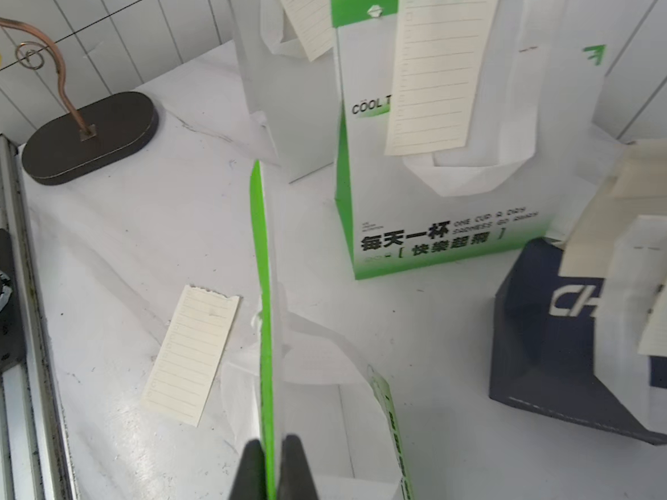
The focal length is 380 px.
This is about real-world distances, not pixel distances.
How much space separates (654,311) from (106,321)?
477mm

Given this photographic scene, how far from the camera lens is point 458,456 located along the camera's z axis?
0.361m

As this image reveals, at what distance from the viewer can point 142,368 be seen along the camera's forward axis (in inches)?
15.44

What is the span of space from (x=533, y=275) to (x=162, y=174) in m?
0.458

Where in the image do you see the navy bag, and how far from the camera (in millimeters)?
(568, 345), 275 millimeters

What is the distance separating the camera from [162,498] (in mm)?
338

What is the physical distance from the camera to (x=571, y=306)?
0.263 metres

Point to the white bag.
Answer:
(272, 98)

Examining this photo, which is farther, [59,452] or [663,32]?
[663,32]

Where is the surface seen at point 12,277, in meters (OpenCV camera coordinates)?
(-0.414, 0.033, 0.431)

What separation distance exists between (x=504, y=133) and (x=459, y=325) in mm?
177

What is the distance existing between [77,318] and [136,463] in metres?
0.179

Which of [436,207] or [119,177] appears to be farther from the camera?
[119,177]

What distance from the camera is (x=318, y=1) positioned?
0.401 meters

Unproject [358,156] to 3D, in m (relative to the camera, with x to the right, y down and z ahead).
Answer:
(0.018, -0.072, 0.323)

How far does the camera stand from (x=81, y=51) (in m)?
0.553

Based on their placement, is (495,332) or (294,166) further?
(294,166)

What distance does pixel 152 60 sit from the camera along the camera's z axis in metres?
0.633

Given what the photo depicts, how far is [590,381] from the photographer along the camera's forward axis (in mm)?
283
